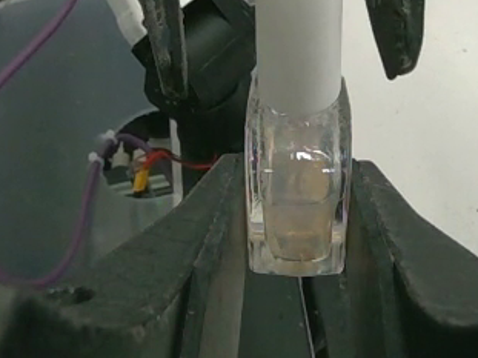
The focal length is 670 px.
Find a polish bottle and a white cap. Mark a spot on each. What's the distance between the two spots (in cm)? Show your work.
Polish bottle: pixel (297, 185), depth ~ 12.5 cm
White cap: pixel (297, 16), depth ~ 11.0 cm
Offset across the image ~ 3.0 cm
Depth offset = 12.5 - 11.0 = 1.5 cm
Straight-line distance = sqrt(offset across the image**2 + depth offset**2) = sqrt(3.0**2 + 1.5**2) = 3.4 cm
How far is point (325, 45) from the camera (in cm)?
11.5
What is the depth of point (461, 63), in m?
0.606
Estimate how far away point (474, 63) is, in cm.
60.4
